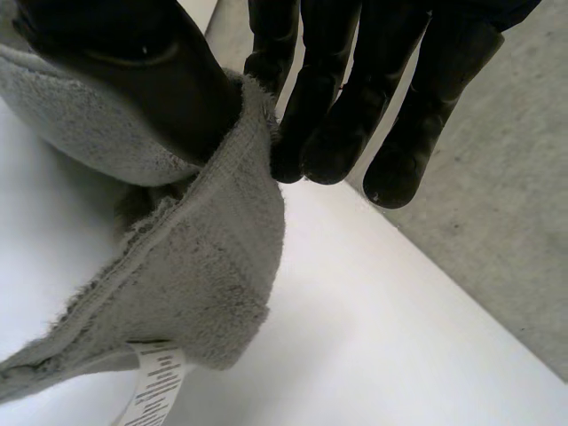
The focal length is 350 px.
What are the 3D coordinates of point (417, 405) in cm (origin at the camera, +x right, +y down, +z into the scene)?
(13.7, 19.5, 34.6)

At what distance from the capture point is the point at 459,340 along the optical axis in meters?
0.485

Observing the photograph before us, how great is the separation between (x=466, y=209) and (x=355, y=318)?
1.109ft

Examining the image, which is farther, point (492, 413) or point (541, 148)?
point (541, 148)

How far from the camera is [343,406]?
0.975 feet

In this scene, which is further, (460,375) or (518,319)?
(518,319)

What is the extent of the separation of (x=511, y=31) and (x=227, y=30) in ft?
2.093

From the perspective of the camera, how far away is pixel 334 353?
13.26 inches

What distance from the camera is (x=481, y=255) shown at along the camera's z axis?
599 millimetres

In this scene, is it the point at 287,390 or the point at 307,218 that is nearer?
the point at 287,390

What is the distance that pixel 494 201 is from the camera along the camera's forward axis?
1.898 ft

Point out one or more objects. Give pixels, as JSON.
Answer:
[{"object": "label", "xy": [155, 382]}]

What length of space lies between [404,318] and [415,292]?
8.4 centimetres

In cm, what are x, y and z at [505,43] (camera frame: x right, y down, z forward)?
(35.4, -26.2, 54.6)

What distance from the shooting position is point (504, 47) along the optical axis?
547mm

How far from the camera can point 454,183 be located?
0.613 m

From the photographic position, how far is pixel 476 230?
0.601 m

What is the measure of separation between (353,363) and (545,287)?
0.407m
